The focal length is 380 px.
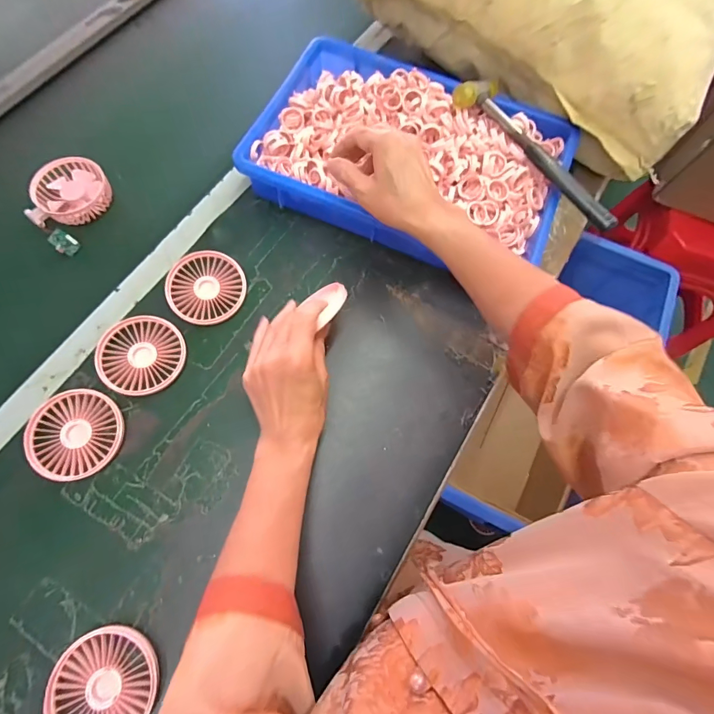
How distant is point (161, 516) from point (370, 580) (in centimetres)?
21.2

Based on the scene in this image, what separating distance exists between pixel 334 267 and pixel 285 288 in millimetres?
66

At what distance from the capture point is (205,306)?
0.430 meters

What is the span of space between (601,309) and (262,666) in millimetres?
373

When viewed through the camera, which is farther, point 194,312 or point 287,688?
point 194,312

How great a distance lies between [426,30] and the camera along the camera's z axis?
0.500 m

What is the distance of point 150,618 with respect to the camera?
1.126 ft

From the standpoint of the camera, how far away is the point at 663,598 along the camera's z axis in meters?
0.193

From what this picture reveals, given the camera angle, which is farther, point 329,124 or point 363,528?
point 329,124

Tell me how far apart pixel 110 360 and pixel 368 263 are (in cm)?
31.1

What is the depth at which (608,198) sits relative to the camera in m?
0.996

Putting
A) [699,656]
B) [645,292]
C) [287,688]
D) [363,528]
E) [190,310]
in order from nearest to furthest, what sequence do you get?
[699,656]
[287,688]
[363,528]
[190,310]
[645,292]

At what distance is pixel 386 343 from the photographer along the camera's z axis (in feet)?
1.457

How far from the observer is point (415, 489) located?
0.402 m

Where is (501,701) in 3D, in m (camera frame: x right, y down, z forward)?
(0.077, 0.185, 0.211)

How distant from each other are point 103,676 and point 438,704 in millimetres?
292

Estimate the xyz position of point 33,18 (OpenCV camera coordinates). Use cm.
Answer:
(-74.0, -77.2, 82.9)

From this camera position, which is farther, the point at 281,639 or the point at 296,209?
the point at 296,209

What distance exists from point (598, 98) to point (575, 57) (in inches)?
2.07

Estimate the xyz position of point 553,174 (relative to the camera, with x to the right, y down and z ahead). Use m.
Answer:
(0.221, -0.208, 0.440)

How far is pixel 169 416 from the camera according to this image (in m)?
0.398

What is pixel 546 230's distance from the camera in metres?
0.434

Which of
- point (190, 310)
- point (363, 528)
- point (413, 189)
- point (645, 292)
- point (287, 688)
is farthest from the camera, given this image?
point (645, 292)
